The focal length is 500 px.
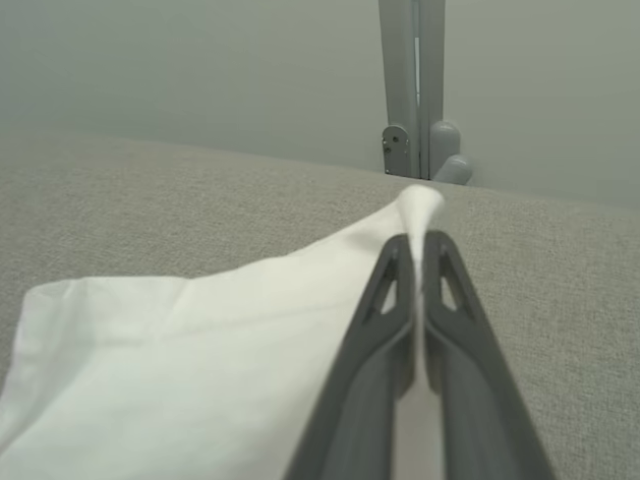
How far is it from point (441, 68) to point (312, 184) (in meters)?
0.26

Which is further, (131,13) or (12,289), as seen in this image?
(131,13)

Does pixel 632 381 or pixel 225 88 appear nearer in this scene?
pixel 632 381

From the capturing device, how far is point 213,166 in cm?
34.4

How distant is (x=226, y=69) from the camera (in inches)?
23.71

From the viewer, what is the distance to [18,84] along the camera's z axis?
0.78 m

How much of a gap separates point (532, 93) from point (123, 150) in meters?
0.37

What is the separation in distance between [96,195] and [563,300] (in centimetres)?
27.6

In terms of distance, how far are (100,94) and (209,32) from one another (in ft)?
0.74

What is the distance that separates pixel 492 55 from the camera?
459 millimetres

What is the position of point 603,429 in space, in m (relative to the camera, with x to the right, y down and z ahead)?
(0.107, 0.072, 0.179)

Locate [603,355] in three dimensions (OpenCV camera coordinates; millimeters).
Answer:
(120, 50, 201)

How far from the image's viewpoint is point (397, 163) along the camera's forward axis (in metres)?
0.58

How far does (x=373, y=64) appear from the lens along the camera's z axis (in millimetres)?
517

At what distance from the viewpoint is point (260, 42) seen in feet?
1.83

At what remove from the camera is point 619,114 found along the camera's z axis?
44.0 centimetres

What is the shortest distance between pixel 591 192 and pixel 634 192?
0.04m

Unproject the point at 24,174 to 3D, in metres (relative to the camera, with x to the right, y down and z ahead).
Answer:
(-0.194, -0.045, 0.362)

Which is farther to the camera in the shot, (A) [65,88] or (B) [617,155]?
(A) [65,88]

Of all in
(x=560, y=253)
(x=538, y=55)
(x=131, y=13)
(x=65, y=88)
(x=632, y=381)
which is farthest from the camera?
(x=65, y=88)

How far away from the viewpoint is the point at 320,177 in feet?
1.06

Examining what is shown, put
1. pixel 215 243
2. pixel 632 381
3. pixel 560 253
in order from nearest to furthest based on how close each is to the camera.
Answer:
pixel 632 381, pixel 560 253, pixel 215 243

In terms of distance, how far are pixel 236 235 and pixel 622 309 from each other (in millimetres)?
200
